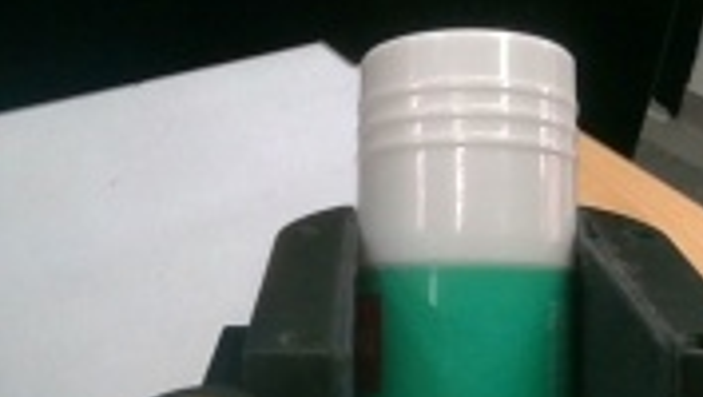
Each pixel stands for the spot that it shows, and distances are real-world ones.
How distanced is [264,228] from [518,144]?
12.13 inches

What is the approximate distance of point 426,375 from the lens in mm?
90

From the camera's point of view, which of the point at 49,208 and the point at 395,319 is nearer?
the point at 395,319

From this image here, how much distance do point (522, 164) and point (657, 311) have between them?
0.02m

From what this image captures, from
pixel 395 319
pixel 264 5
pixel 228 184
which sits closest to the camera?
pixel 395 319

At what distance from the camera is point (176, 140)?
18.07 inches

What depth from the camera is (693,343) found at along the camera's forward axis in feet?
0.24

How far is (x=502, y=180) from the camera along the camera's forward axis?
0.09 metres

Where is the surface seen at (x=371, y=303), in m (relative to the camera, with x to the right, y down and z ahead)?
(0.002, 0.012, 0.095)

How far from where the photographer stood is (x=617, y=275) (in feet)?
0.28

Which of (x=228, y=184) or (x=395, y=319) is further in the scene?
(x=228, y=184)

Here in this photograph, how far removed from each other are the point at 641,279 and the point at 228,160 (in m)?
0.37

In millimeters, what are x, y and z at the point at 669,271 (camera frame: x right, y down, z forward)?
(33, 8, 87)

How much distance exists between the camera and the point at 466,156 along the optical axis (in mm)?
94

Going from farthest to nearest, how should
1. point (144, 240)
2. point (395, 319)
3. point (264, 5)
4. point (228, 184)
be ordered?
point (264, 5) → point (228, 184) → point (144, 240) → point (395, 319)

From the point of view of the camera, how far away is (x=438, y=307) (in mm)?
91

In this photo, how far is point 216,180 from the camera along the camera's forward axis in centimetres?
42.9

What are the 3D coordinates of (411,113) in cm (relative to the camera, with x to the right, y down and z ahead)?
(0.7, -0.9, 9.6)

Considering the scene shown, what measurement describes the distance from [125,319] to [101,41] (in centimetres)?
56.4

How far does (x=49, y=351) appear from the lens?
1.075 ft

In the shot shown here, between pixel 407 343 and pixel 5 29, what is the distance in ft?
2.53

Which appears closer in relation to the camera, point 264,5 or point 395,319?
point 395,319

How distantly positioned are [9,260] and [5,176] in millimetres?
68
